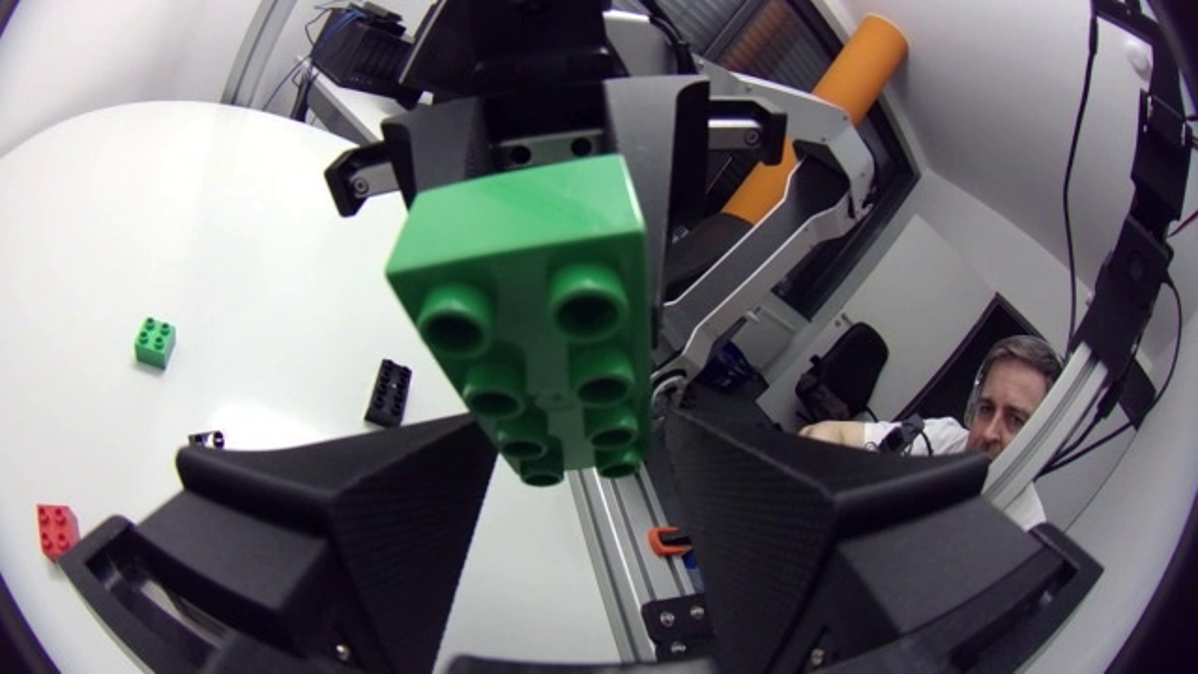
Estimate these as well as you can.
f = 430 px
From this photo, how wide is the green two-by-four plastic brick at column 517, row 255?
~28 mm
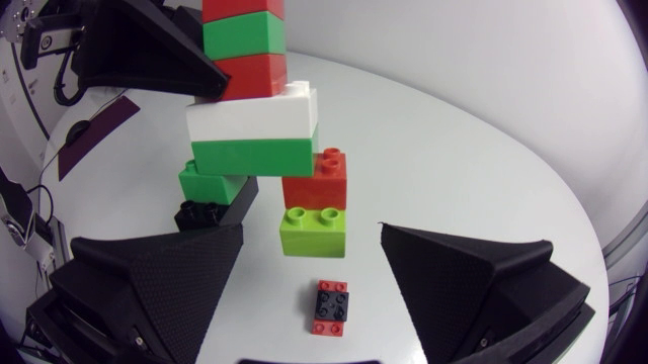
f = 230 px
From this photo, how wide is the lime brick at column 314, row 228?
~31 mm
